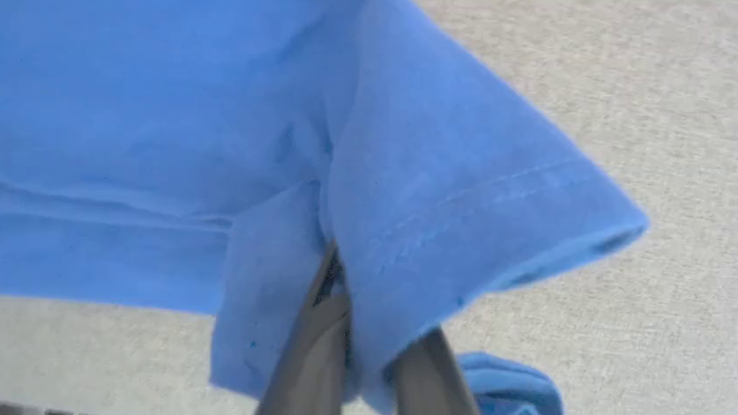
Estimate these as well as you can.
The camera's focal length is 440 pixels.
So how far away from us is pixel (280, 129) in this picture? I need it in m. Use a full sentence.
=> Pixel (280, 129) sits 0.152 metres from the camera.
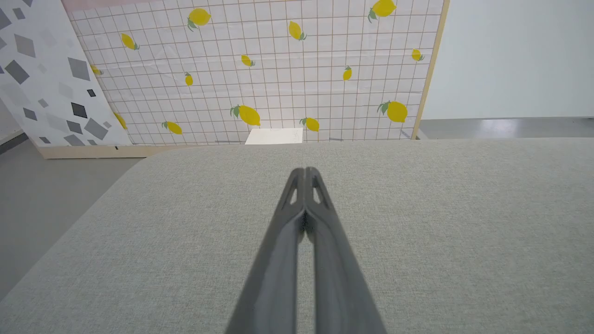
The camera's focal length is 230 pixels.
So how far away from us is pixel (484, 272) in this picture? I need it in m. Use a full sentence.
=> Pixel (484, 272) sits 0.204 metres from the camera.
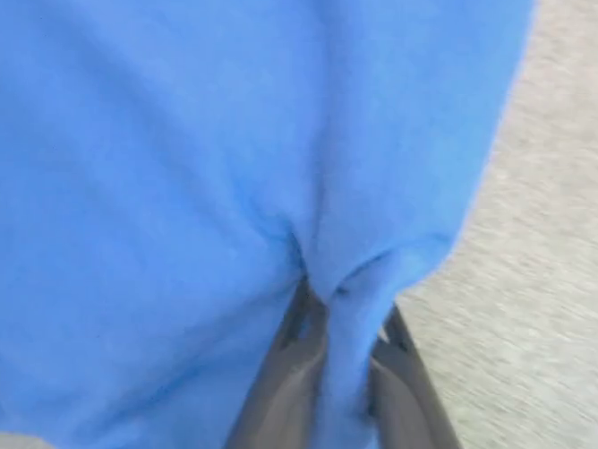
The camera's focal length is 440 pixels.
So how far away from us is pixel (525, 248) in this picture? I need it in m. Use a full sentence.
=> Pixel (525, 248) sits 0.127 metres from the camera.
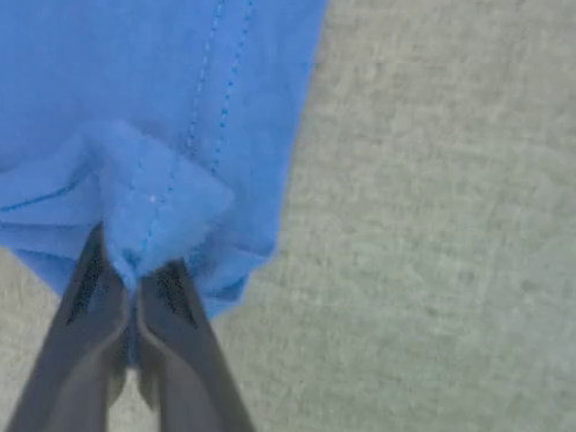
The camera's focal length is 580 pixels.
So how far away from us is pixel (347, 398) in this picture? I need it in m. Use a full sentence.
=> Pixel (347, 398) sits 0.119 metres from the camera.
